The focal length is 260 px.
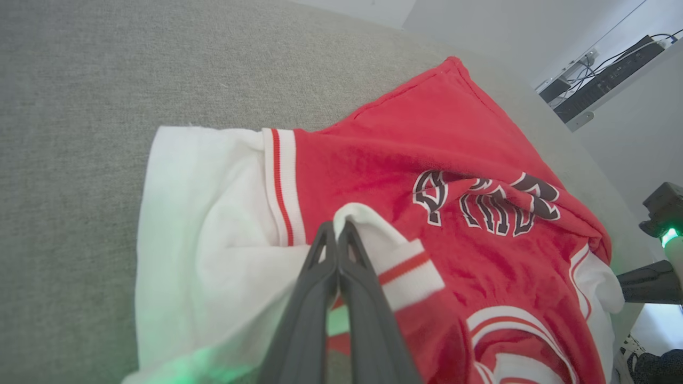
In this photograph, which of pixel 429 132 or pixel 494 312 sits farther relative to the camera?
pixel 429 132

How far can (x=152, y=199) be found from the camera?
0.113m

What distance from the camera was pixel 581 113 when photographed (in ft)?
3.643

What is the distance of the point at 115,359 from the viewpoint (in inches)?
3.46

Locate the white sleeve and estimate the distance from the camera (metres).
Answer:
[223,213], 0.119 metres

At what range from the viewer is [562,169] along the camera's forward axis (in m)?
0.324

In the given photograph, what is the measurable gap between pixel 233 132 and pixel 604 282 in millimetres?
319

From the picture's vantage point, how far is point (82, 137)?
11.8 cm

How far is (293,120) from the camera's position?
0.566 ft

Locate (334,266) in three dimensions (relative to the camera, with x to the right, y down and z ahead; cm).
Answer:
(-0.2, 2.5, 7.5)

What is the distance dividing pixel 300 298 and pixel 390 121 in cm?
17.1

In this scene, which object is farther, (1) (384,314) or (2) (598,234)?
(2) (598,234)

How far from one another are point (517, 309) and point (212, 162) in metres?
0.208

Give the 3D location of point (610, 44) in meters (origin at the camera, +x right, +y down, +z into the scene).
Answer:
(1.104, -0.562, 1.005)

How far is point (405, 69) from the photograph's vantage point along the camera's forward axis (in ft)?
0.908

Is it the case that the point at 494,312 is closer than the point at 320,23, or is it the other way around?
the point at 494,312

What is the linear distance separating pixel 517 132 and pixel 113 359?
0.386 metres

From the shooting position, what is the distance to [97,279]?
0.096m
